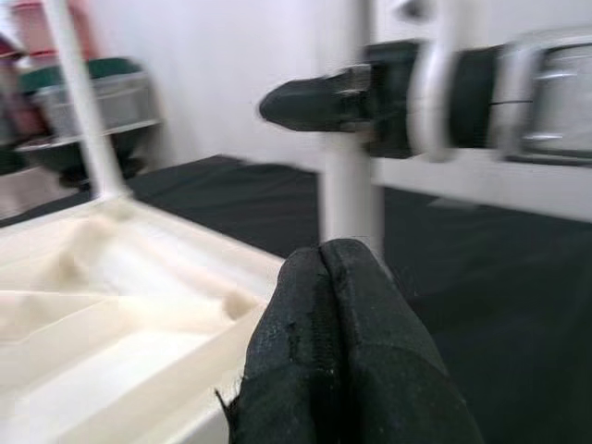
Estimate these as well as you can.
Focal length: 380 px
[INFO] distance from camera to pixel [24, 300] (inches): 12
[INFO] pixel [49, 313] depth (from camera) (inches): 12
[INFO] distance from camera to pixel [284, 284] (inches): 3
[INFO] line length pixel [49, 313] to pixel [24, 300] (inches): 1
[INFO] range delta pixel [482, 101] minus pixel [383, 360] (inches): 4
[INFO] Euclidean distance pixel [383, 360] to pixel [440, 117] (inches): 6
